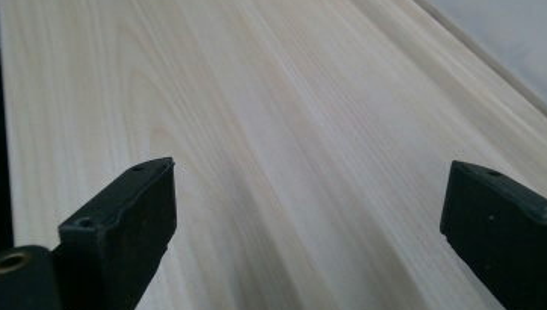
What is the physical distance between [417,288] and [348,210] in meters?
0.037

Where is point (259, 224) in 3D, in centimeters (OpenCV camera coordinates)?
(-0.6, 2.8, 13.4)

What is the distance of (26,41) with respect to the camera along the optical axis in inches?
7.80

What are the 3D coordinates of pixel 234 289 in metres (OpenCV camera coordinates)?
(-0.014, 0.050, 0.123)

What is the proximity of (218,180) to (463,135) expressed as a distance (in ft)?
0.361

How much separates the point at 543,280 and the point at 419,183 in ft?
0.240

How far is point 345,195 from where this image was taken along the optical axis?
136 millimetres

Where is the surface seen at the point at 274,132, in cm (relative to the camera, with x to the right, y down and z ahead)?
(0.0, -1.1, 15.4)

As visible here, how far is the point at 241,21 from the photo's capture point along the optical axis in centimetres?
19.1

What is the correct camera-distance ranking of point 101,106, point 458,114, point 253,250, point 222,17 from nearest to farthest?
1. point 253,250
2. point 458,114
3. point 101,106
4. point 222,17

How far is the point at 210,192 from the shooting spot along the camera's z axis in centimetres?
14.2

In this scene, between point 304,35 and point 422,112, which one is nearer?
point 422,112

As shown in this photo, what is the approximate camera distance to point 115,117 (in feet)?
0.544

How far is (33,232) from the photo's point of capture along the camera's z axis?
0.141 metres

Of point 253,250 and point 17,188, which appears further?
point 17,188

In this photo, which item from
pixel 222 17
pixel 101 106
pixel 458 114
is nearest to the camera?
pixel 458 114

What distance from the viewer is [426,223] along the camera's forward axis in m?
0.128

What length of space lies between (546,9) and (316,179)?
0.107m

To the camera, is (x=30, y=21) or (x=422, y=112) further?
(x=30, y=21)

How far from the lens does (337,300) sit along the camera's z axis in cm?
11.8

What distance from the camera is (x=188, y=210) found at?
0.139 m

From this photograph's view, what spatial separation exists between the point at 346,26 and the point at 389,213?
0.355 ft

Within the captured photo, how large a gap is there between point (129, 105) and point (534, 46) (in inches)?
7.32
